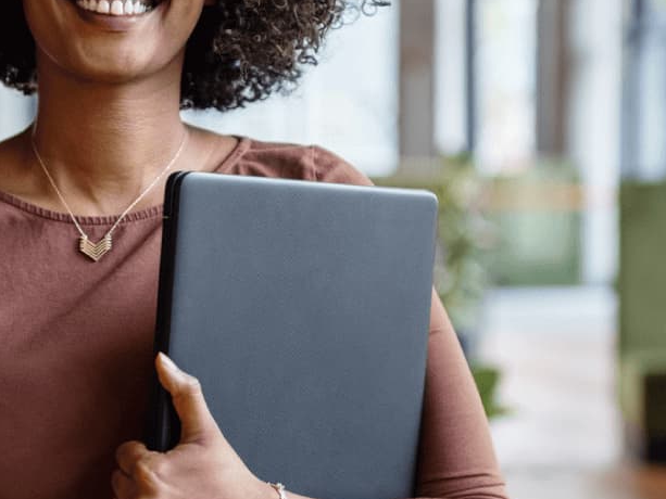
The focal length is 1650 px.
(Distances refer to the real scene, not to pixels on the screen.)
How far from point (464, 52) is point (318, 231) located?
1570 centimetres

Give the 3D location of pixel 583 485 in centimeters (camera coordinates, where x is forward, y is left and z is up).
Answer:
(606, -88, -84)

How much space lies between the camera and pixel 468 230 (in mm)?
7178

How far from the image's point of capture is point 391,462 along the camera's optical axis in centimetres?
105

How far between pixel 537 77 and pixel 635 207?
8.94m

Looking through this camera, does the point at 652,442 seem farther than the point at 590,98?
No

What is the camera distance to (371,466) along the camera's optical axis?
104 centimetres

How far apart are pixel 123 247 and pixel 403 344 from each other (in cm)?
19

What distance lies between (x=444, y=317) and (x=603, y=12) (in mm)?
13441

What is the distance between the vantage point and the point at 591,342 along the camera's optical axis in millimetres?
10497

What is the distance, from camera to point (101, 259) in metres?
1.05

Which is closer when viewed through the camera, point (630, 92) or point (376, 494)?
point (376, 494)

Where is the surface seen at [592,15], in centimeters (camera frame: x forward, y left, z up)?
(1422, -220, 200)

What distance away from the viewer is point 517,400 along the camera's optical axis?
8080 millimetres

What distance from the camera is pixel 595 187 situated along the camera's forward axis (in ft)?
46.3

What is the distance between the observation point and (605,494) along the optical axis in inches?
234

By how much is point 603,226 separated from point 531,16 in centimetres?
282

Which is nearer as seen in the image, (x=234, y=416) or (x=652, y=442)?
(x=234, y=416)

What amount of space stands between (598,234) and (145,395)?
13.0 metres

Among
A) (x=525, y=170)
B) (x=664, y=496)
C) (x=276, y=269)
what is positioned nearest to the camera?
(x=276, y=269)

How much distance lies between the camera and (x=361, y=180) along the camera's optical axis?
1.14 meters

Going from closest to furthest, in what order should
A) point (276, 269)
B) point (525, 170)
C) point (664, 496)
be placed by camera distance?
point (276, 269) → point (664, 496) → point (525, 170)

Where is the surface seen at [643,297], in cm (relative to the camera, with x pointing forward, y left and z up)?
(683, -124, -19)
